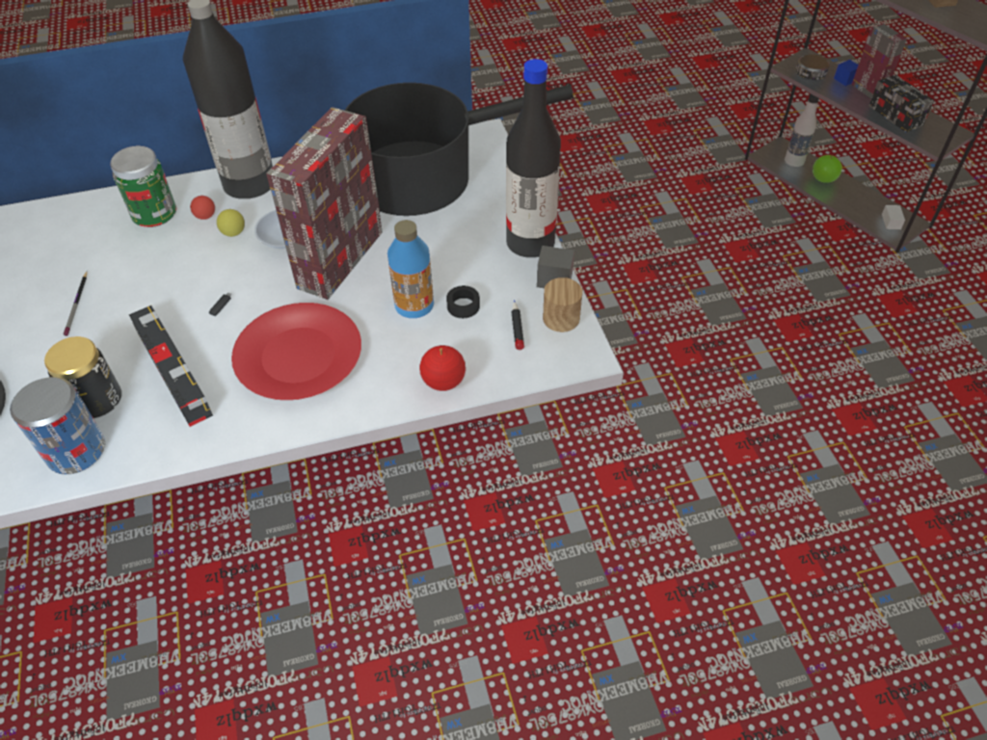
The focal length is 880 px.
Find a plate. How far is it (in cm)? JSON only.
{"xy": [296, 351], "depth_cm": 122.0}
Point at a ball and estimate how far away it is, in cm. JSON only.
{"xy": [202, 207], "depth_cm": 137.5}
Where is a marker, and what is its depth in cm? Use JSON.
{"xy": [517, 327], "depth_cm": 123.2}
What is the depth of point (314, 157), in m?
1.156
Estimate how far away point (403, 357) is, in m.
1.215
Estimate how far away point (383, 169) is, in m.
1.334
